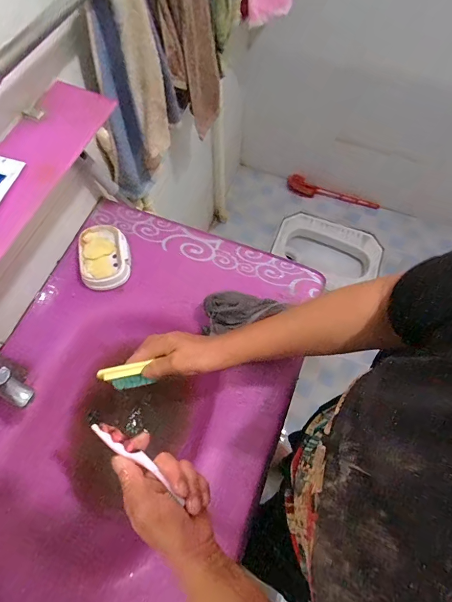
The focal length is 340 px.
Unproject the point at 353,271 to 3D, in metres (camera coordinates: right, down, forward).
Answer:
(0.619, -0.140, 1.680)

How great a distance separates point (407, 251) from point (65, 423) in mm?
1614

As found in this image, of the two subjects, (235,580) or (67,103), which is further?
(67,103)

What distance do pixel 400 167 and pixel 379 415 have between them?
5.211 ft

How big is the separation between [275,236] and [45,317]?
125.1 centimetres

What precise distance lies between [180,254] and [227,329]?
207 millimetres

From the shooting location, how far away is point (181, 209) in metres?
1.530

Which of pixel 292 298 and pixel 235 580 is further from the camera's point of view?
pixel 292 298

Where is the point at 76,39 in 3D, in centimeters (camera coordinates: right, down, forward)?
(-22.1, -38.6, 50.8)

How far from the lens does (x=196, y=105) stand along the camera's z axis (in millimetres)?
800

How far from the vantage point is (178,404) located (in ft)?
1.994

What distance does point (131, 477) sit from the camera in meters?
0.320

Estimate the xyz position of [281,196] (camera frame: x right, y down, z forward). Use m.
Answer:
(0.266, -0.499, 1.666)

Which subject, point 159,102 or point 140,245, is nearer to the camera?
point 159,102

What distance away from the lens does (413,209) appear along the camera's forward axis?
1.764m

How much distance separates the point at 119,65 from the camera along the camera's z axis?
0.544 metres

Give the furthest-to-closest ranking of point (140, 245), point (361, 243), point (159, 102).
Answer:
point (361, 243)
point (140, 245)
point (159, 102)

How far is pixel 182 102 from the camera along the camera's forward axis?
760 millimetres

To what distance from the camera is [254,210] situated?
65.64 inches

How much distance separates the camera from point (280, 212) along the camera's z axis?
1670mm

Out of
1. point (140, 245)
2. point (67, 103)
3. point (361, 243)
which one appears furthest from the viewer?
point (361, 243)

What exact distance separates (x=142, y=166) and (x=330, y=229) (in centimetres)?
112.9

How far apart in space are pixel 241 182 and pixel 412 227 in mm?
855
